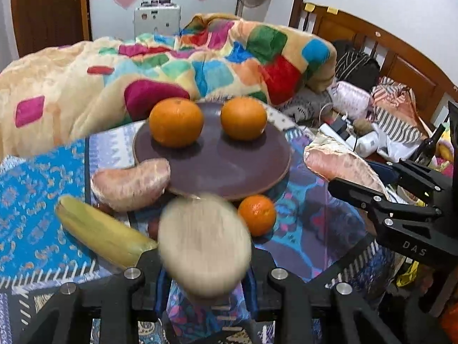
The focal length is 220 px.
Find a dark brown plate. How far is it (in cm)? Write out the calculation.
Pixel: (234, 170)
Edges: (133, 142), (290, 158)
Span in the image = sqrt((290 - 133)^2 + (158 - 142)^2) = 158 px
Actual span: about 19.2 cm
Distance from the camera = focal length * actual span / span in the image = 220 * 19.2 / 158 = 26.7 cm
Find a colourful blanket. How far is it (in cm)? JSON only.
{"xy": [51, 98], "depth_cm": 41.2}
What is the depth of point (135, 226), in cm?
19.9
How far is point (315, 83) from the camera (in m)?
0.682
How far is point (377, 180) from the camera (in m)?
0.162
